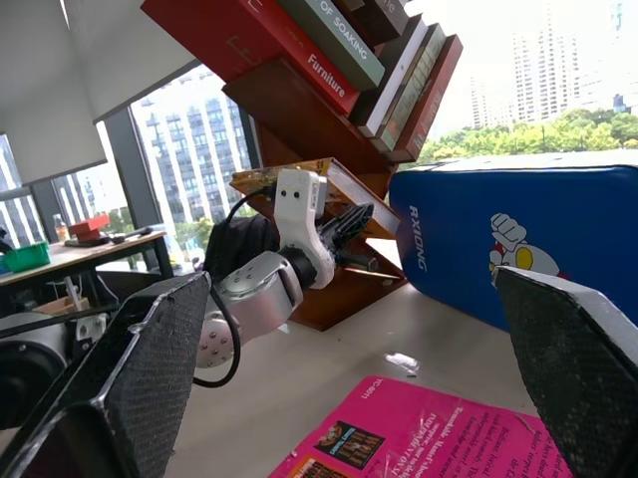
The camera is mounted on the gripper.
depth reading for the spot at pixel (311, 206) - 33.7 centimetres
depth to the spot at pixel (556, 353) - 7.4 centimetres
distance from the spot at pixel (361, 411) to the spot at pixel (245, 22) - 39.6 centimetres
